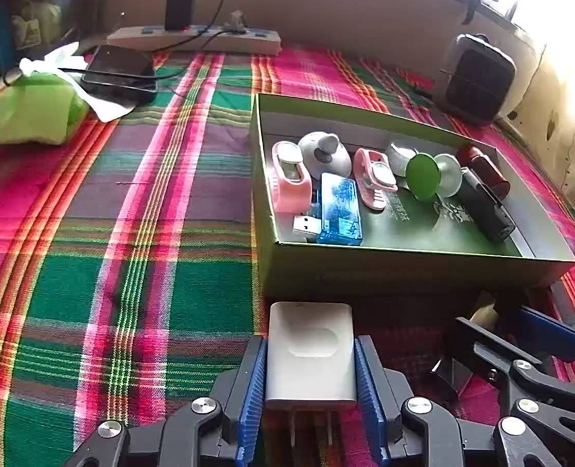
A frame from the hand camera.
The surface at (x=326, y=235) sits 15.5 centimetres from the camera.
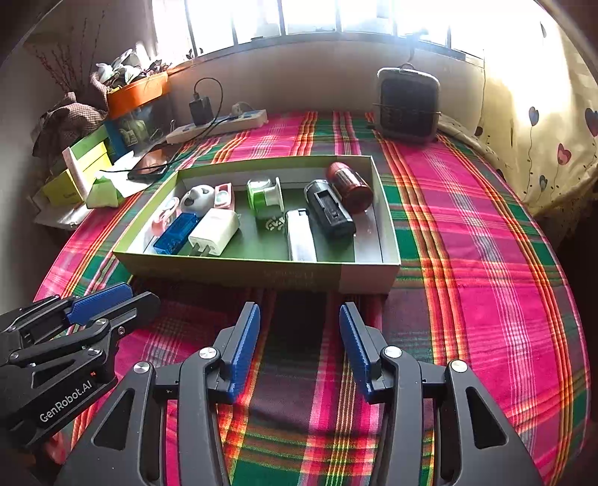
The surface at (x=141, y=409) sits 4.4 centimetres from the camera.
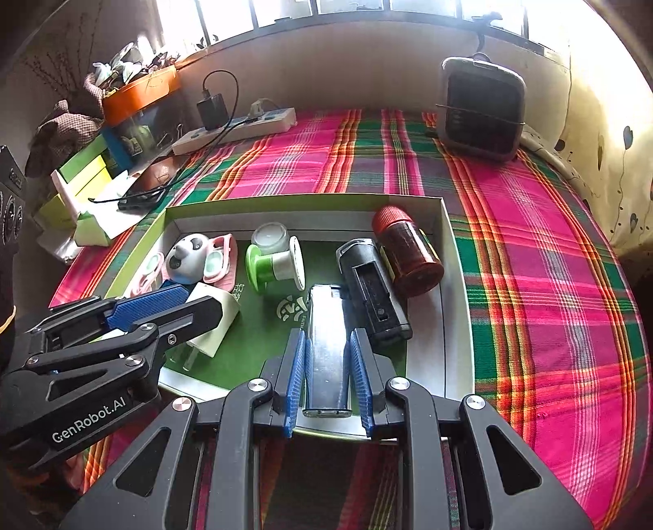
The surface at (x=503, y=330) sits 12.6 centimetres from the camera.
